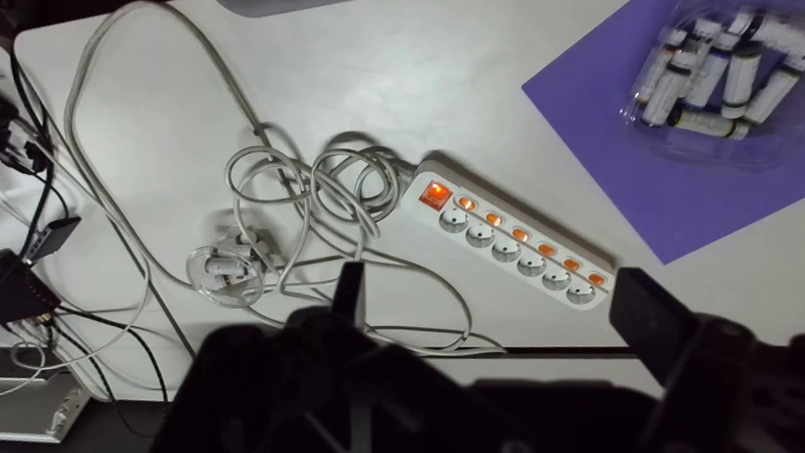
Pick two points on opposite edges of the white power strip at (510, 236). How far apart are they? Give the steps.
Real size ≈ 8.4 cm
Endpoints: (494, 264), (524, 213)
Size in pixels = √((524 − 494)² + (264 − 213)²) = 59 px
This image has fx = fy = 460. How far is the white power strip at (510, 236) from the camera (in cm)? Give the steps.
Distance from the camera = focal length × real size / size in pixels = 460 × 8.4 / 59 = 65.5 cm
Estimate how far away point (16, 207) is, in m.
0.753
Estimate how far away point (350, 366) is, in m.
0.093
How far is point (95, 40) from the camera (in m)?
0.580
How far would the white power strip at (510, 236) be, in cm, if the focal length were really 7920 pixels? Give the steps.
Distance from the camera = focal length × real size / size in pixels = 7920 × 8.4 / 59 = 1127.6 cm
